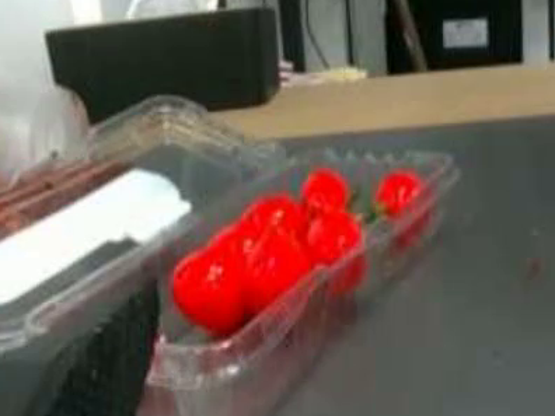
Tell me the distance from the camera to the surface at (x=488, y=111). 57.8 cm
How far away does the surface at (x=117, y=348) sit from the point where this was shot? 11.1 cm
Which is the far one, the surface at (x=451, y=355) or the surface at (x=390, y=3)? The surface at (x=390, y=3)
Is it the case that the surface at (x=457, y=370) is closer to the camera than the surface at (x=321, y=264)? (Y/N) Y
Measure how far the surface at (x=254, y=399) and the surface at (x=117, y=348) are from each other. 13.1 cm
is the surface at (x=254, y=399) further away than 10 cm from cam
(Y/N) Y
How far are the surface at (x=457, y=370) and the surface at (x=488, y=111) from each other? 37.2 cm
